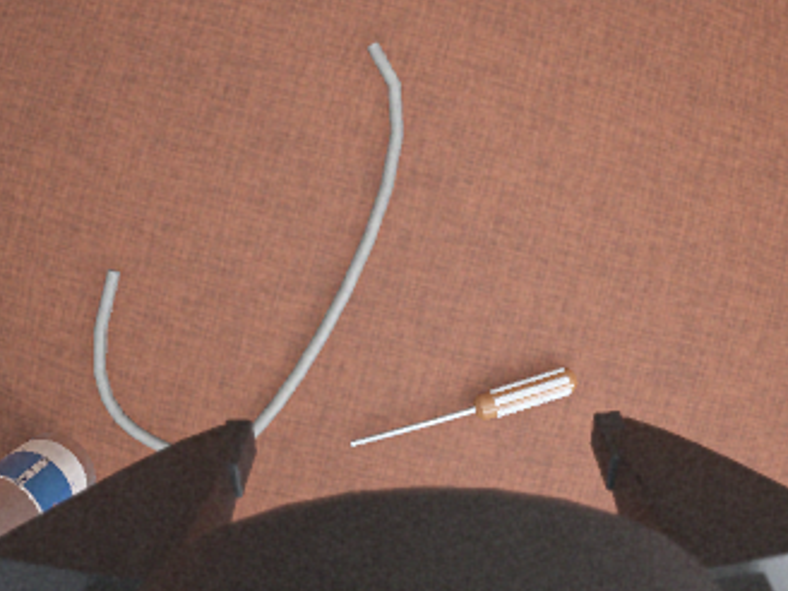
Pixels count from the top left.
[request] How far am I from the screwdriver, measured at the fingertips (centimeters)? Digits only.
[reply] 23.1
[request] To get the tool pointing straight at the bottle, which way do I go and by how much (centimeters)? Digits only. Count right and up as positive.
[reply] -17.3, -11.4
[request] I'm aiming for pixel (x=383, y=162): left or right from here?
[reply] left
